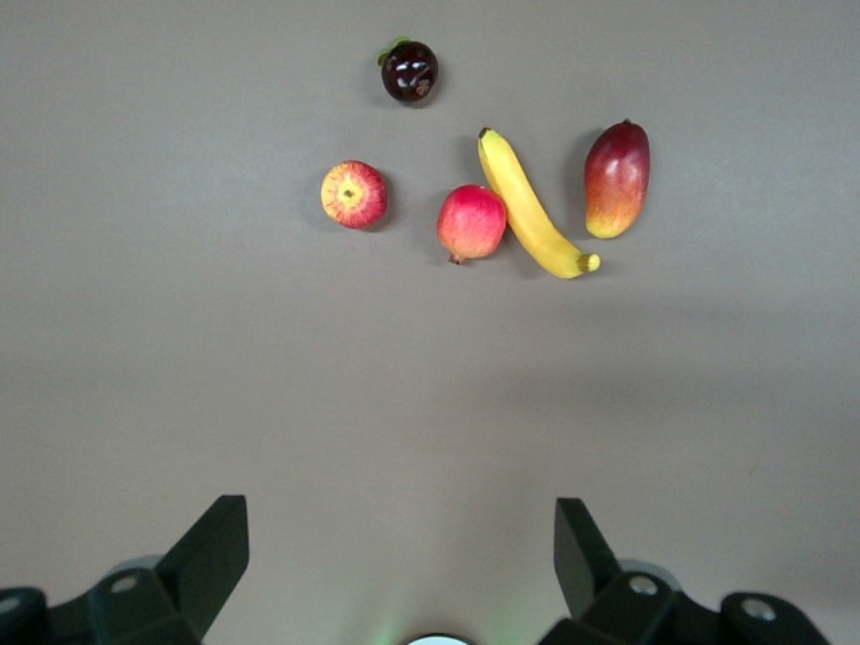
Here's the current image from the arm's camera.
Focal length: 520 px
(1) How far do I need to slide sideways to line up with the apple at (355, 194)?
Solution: left: 7.4 cm
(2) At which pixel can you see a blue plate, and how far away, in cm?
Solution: can't see any blue plate
